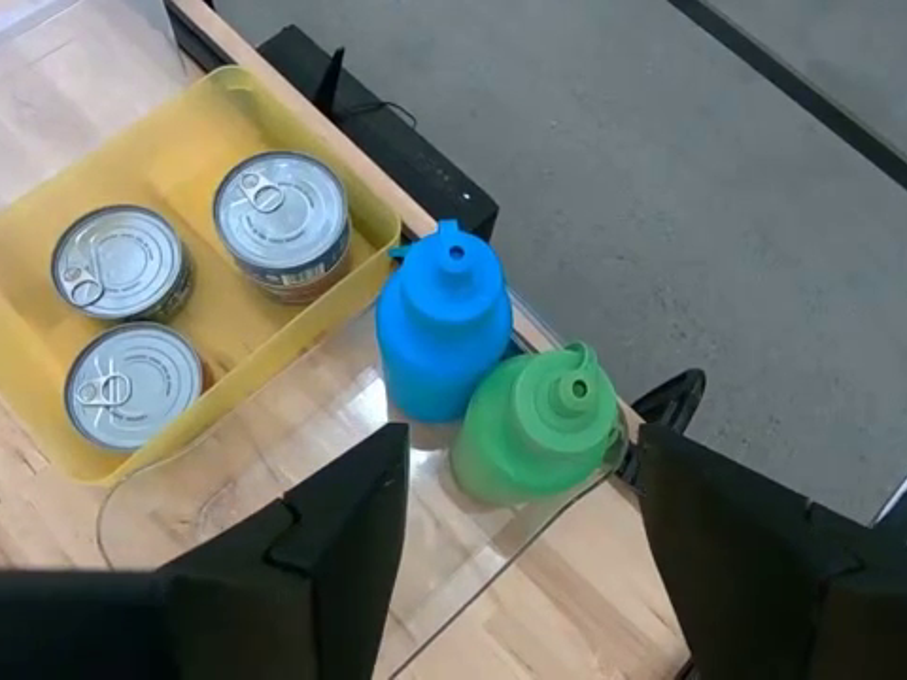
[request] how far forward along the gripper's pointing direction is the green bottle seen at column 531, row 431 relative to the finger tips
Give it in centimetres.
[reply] about 14.1 cm
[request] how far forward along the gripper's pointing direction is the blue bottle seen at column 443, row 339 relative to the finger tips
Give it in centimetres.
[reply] about 18.8 cm
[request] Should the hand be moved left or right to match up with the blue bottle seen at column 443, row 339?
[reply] left
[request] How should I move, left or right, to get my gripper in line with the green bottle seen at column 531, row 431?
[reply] right
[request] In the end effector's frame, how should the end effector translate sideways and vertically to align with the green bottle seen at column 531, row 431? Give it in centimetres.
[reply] right 1.8 cm / down 7.4 cm
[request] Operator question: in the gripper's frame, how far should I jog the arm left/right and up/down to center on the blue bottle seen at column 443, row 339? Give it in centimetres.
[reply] left 2.2 cm / down 4.9 cm
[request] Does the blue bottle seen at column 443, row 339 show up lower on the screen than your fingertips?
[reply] no
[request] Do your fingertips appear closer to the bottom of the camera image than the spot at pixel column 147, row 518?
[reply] no
